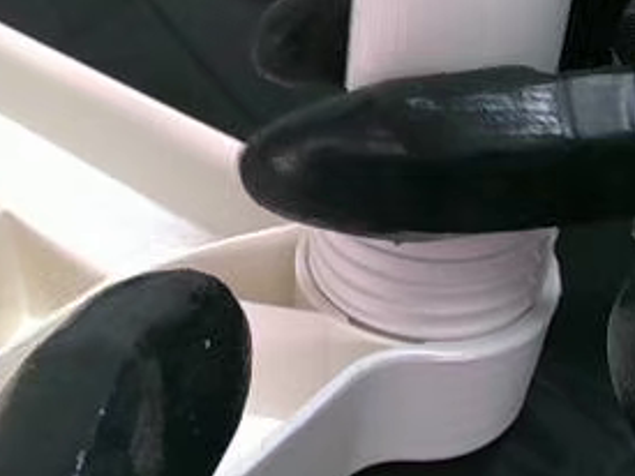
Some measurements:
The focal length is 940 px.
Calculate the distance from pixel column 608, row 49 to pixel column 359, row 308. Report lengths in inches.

2.7 inches

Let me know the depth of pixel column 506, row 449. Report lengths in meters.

0.206 meters

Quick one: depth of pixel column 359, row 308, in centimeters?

19.0 centimeters

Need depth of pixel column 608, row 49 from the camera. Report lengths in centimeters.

17.4 centimeters

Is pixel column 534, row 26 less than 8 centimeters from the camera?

no

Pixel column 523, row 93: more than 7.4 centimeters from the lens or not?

yes

